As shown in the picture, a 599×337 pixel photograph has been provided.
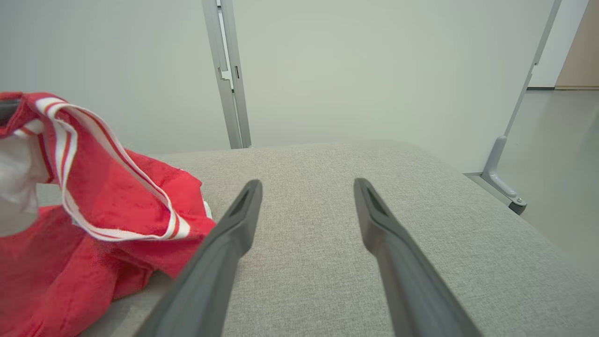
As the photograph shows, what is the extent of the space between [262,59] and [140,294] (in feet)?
2.082

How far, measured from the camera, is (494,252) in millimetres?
256

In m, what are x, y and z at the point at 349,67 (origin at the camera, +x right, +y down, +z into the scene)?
(0.157, -0.307, 0.707)

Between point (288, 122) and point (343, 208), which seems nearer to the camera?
point (343, 208)

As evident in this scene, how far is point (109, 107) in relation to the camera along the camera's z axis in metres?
0.677

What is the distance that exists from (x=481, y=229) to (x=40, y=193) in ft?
2.122

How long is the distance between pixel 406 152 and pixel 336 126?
1.197 feet

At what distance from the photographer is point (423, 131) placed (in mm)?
847

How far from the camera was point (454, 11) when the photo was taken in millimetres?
659

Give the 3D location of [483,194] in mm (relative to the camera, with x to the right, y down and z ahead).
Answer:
(288, 42, 350)

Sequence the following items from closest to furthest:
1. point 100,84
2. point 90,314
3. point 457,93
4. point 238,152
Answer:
1. point 90,314
2. point 238,152
3. point 100,84
4. point 457,93

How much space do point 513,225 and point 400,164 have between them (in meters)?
0.180

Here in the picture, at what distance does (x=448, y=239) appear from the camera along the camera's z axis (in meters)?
0.272

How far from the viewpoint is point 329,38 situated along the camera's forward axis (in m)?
0.662

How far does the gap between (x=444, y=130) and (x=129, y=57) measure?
106.1cm

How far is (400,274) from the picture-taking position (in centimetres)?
6.7

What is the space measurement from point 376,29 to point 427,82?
9.95 inches

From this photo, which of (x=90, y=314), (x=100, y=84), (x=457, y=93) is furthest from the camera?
(x=457, y=93)

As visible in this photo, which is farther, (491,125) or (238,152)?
(491,125)

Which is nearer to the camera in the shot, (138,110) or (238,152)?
(238,152)

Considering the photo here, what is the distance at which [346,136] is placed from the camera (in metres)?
0.819

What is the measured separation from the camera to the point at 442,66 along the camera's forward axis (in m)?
0.735

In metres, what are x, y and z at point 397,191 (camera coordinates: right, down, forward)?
(0.151, 0.037, 0.351)
